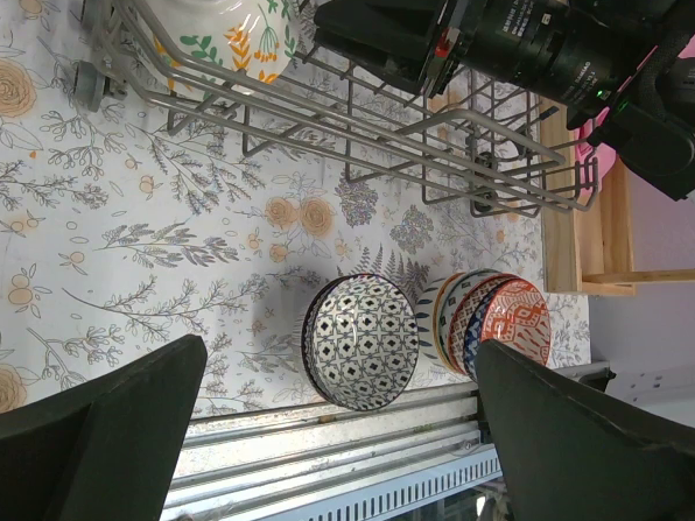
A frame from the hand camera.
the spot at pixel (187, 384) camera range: 110 mm.
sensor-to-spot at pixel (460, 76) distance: 624 mm.
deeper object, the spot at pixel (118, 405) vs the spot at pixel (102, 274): The spot at pixel (102, 274).
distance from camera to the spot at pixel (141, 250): 347 mm.
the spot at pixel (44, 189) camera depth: 311 mm.
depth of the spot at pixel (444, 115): 279 mm.
